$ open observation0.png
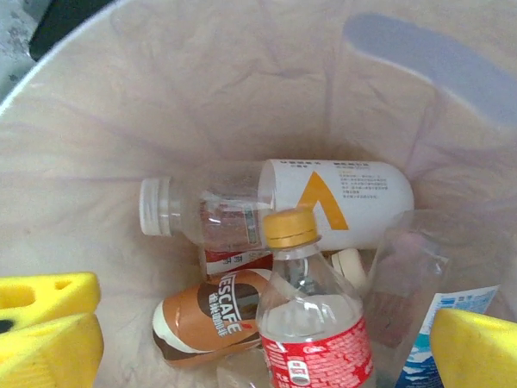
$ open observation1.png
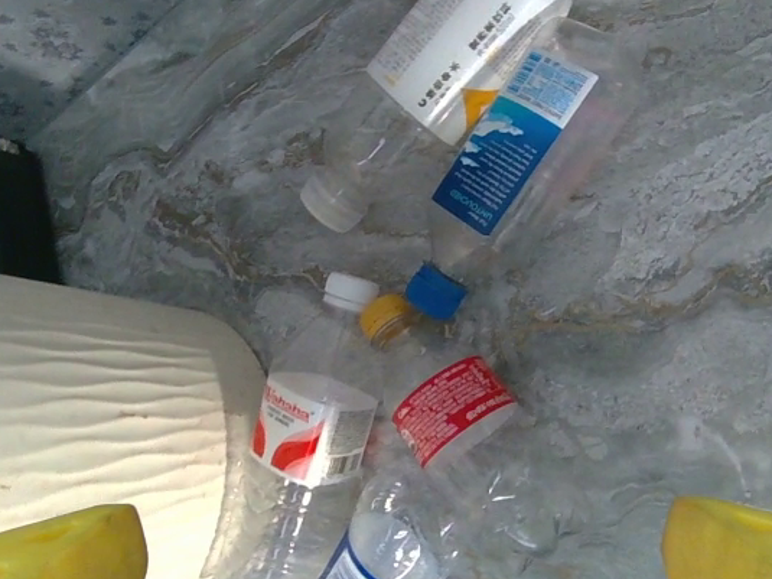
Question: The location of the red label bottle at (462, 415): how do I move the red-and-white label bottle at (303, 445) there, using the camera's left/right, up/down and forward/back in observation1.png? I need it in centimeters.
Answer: right: 8.5, up: 2.5, back: 4.4

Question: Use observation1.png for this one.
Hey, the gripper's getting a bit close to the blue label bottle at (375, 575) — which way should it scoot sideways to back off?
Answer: right

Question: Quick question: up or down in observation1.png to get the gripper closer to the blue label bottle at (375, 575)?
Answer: down

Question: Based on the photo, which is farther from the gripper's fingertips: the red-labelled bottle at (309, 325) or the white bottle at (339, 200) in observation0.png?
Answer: white bottle

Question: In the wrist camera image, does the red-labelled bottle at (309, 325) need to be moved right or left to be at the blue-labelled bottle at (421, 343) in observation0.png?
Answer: right

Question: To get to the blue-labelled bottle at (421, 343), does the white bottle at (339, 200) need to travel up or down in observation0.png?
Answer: down

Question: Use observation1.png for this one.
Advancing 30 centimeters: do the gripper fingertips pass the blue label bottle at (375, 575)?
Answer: yes

